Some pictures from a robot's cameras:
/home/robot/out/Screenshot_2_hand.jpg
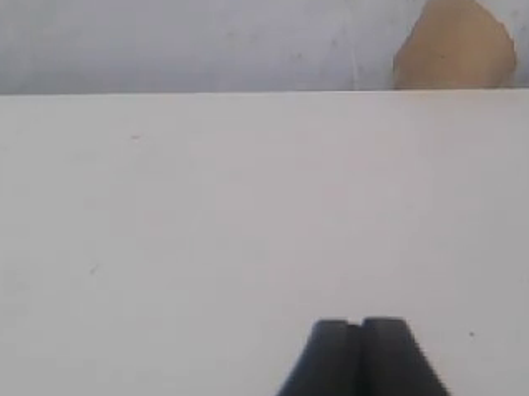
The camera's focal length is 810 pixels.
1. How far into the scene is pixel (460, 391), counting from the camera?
About 39.0cm
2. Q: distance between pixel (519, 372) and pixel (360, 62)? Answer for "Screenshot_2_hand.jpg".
About 40.9cm
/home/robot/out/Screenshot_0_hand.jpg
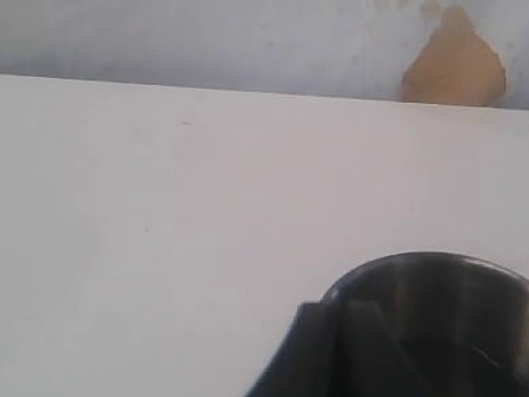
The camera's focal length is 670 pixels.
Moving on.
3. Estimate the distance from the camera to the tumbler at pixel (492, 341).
About 26.2cm
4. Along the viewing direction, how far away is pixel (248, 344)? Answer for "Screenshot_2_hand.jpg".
About 43.6cm
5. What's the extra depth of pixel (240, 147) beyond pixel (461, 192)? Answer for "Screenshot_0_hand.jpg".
About 8.5cm
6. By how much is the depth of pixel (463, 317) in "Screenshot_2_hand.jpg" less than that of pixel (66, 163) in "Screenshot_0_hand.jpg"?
17.3cm
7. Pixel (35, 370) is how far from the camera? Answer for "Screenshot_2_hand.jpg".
About 43.6cm
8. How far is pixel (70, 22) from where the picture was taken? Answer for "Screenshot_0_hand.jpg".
About 79.7cm
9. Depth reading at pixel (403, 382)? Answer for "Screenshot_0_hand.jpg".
About 8.8cm
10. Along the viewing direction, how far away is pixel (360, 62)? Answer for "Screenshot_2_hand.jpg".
About 74.6cm
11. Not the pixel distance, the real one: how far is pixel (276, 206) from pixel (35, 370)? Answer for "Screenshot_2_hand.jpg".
About 19.4cm
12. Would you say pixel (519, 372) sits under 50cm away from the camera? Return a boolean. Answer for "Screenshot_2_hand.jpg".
True
